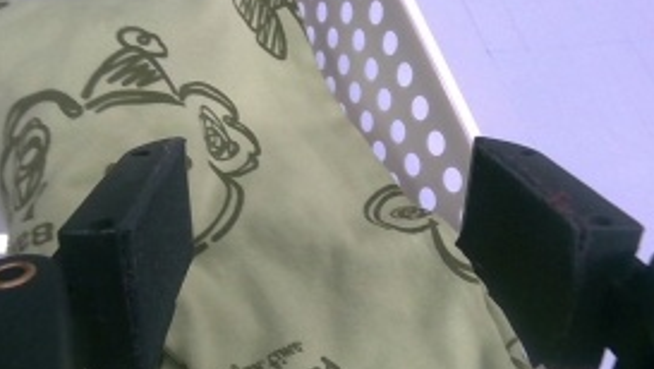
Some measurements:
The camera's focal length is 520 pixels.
**What is the depth value of the folded green cloth at x=298, y=283, in inches? Answer in JSON.**
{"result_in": 6.1}

**What's the camera depth reading for pixel x=104, y=238, in inches? Answer in JSON.**
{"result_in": 2.8}

**Work out how far pixel x=27, y=46 is from the camera's viewpoint. Give it in inches. Answer in JSON.**
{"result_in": 5.9}

**Depth difference? pixel x=113, y=34 vs. pixel x=41, y=228. Give it in inches. Answer in JSON.**
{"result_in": 1.3}

**Find the distance between pixel x=135, y=221 and the camera. Give it in inches. Answer in JSON.**
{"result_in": 3.0}

